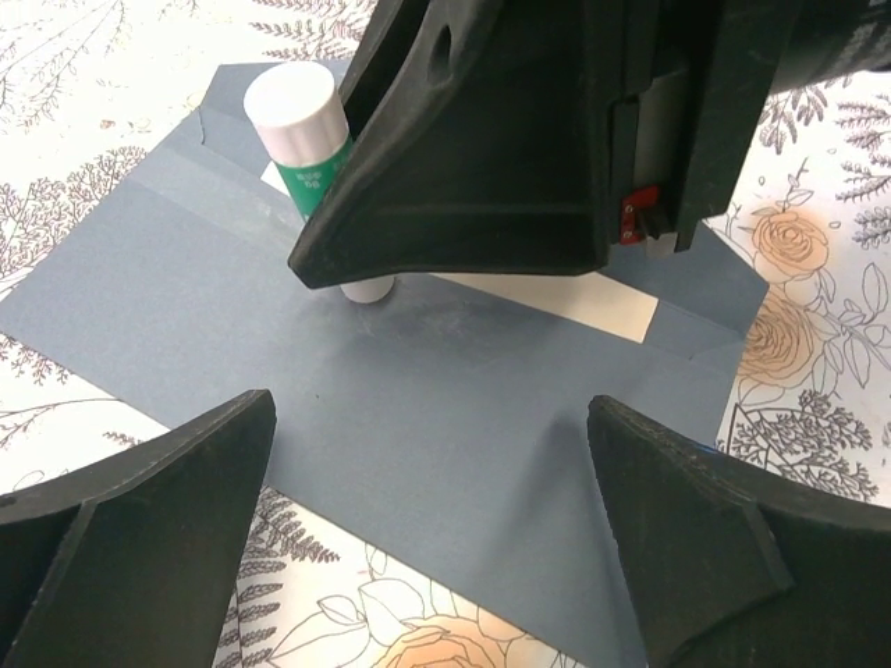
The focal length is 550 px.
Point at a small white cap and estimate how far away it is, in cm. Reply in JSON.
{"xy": [293, 103], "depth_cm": 11.3}
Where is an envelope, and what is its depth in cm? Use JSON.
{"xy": [432, 404], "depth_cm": 16.3}
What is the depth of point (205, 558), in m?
0.106
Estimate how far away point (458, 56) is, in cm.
8.4
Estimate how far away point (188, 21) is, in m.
0.239
